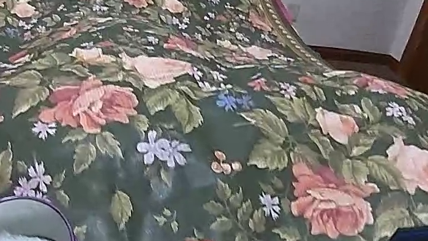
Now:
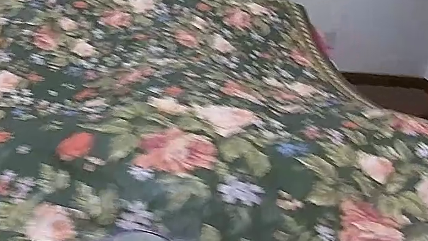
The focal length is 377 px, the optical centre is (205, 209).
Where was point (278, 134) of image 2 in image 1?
[217, 86]
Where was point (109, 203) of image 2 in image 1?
[6, 167]
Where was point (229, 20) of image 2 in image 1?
out of view
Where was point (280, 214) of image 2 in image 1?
[212, 180]
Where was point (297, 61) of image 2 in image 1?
[254, 24]
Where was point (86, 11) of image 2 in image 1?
out of view
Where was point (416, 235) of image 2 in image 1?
[387, 207]
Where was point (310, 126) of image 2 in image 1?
[259, 79]
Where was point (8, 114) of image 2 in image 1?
out of view
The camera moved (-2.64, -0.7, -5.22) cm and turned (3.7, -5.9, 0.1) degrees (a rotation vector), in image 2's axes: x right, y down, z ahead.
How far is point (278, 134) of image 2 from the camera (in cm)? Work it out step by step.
Same point in image 1: (217, 86)
Lens distortion: too large to triangulate
Estimated depth ≈ 31.9 cm
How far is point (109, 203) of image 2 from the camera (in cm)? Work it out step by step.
Same point in image 1: (6, 167)
Lens distortion: too large to triangulate
Estimated depth ≈ 25.2 cm
